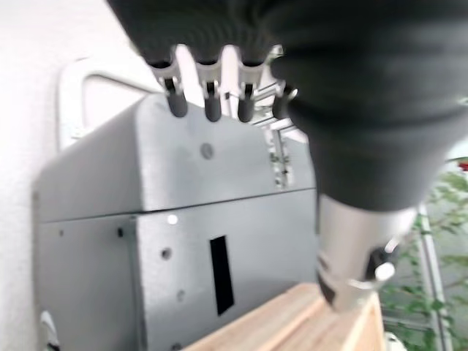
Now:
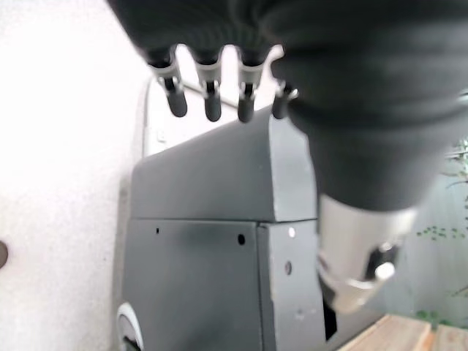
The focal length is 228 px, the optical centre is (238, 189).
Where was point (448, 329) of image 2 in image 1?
hidden
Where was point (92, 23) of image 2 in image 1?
out of view
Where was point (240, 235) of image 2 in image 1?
[119, 228]
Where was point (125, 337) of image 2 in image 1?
[49, 344]
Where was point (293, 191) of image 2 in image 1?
[172, 180]
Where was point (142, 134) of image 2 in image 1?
[56, 131]
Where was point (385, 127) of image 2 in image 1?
on the gripper
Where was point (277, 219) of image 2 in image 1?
[147, 209]
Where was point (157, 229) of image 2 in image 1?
[61, 232]
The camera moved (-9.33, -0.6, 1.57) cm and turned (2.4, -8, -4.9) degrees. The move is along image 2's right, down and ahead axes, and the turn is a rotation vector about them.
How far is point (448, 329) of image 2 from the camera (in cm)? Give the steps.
Same point in image 1: hidden, so can't triangulate
Depth ≈ 32.4 cm
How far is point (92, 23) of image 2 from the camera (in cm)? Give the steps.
Same point in image 1: out of view, so can't triangulate
Depth ≈ 55.9 cm
